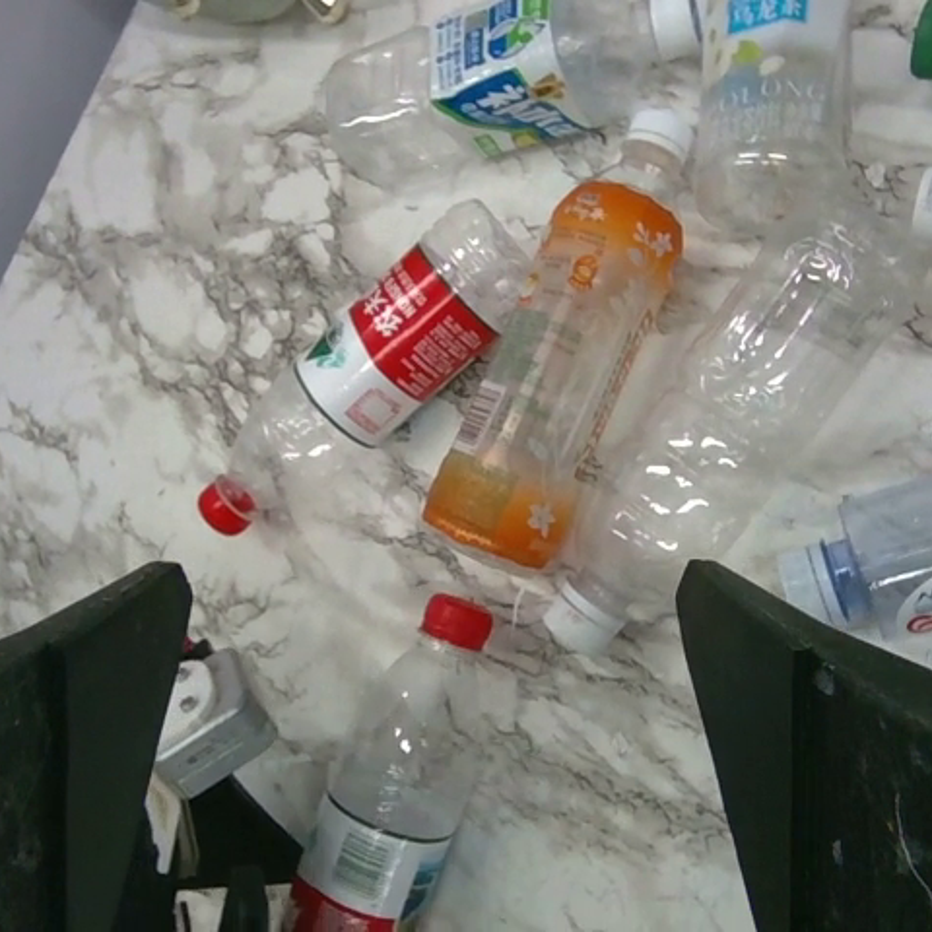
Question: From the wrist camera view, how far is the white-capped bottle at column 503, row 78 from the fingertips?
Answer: about 33.8 centimetres

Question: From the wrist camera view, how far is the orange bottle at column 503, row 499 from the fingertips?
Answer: about 21.8 centimetres

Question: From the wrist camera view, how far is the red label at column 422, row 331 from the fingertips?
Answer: about 27.5 centimetres

